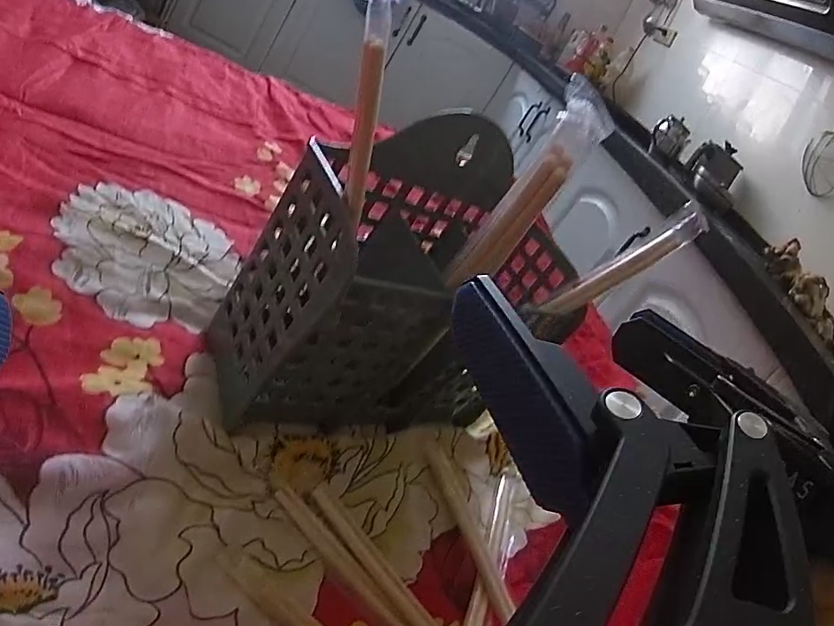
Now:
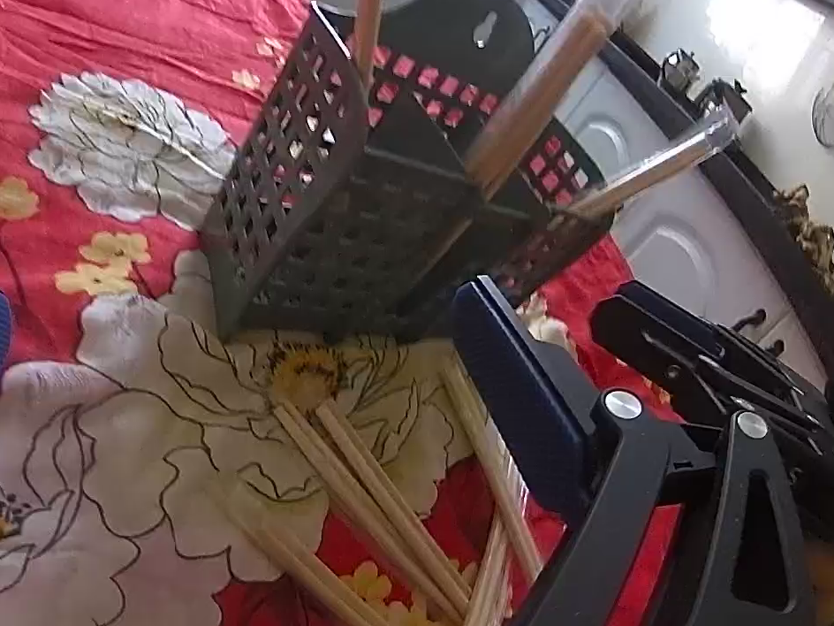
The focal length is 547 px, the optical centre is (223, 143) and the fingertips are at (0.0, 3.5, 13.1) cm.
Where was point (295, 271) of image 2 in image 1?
[293, 374]
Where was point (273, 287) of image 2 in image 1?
[274, 388]
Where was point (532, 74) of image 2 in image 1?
[507, 201]
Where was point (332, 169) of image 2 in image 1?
[326, 294]
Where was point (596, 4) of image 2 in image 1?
[562, 146]
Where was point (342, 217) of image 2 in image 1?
[334, 331]
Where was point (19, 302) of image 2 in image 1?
[50, 402]
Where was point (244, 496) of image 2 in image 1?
[248, 566]
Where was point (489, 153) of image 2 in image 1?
[468, 268]
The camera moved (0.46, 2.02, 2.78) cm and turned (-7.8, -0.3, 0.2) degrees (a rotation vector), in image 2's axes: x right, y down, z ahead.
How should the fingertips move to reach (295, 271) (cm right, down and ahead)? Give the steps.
Same point in image 1: (293, 374)
Lens distortion: too large to triangulate
Estimated depth ≈ 19.6 cm
Right of the camera ≈ 2.7 cm
Down from the camera ≈ 4.7 cm
From the fingertips = (right, down, depth) - fingertips = (2.7, 4.7, 19.6) - (0.0, 3.5, 13.1) = (2.7, 1.2, 6.5) cm
If I closed now, would that point be between the fingertips? no
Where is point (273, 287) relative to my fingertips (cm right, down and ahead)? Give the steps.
Same point in image 1: (274, 388)
Lens distortion: too large to triangulate
Estimated depth ≈ 20.1 cm
Right of the camera = (x - centre x) × depth / focal length = (273 - 223) × 20.1 / 547 = 1.8 cm
Down from the camera = (y - centre y) × depth / focal length = (287 - 143) × 20.1 / 547 = 5.3 cm
From the fingertips = (right, down, depth) - fingertips = (1.8, 5.3, 20.1) - (0.0, 3.5, 13.1) = (1.8, 1.8, 7.0) cm
If I closed now, would that point be between the fingertips? no
